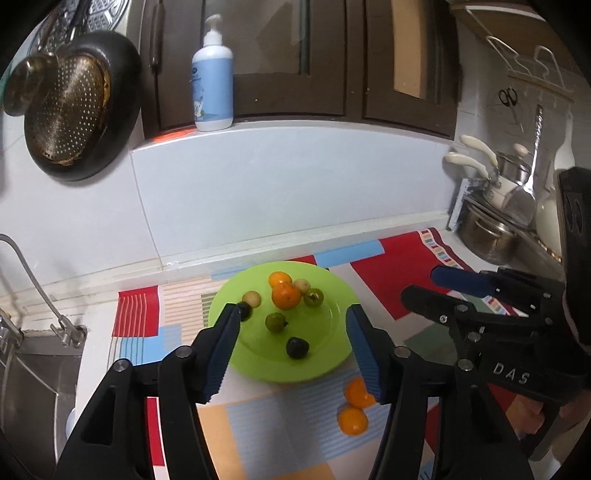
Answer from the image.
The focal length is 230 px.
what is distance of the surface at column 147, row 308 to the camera Approximately 306 millimeters.
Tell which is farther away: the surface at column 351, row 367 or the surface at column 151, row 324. The surface at column 151, row 324.
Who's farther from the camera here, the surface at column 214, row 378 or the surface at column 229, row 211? The surface at column 229, row 211.
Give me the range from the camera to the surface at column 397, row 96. Approximately 362 millimeters.
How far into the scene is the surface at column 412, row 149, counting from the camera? Approximately 374 millimeters.
